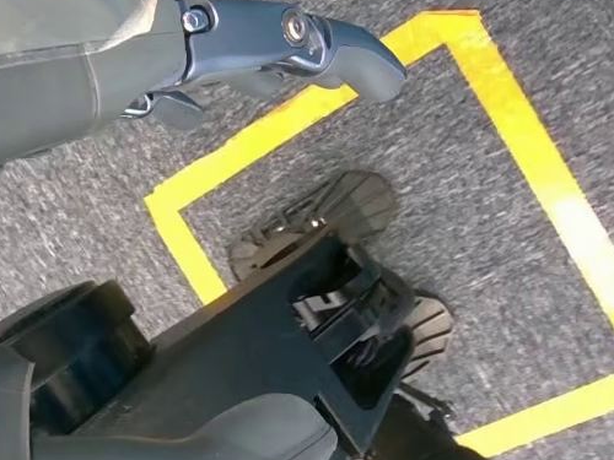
[request] Which object has the greater depth, the spot at pixel 469,49 or the spot at pixel 151,171? Answer in JSON.
[reply] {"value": "spot at pixel 151,171"}
[request] Looking from the camera, how much further away is the spot at pixel 15,265 than the spot at pixel 343,135 in inches? Answer in JSON.
[reply] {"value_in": 3.1}
[request] Report the point-to-point distance between the spot at pixel 15,265 and the spot at pixel 458,265. Use inches. Answer in JSON.
[reply] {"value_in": 15.1}
[request] distance from camera to the spot at pixel 495,384 in inches? Answer in JSON.
[reply] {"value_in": 16.3}
[request] camera to the spot at pixel 458,265 distance pls
Use inches. Answer in JSON.
[reply] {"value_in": 15.6}
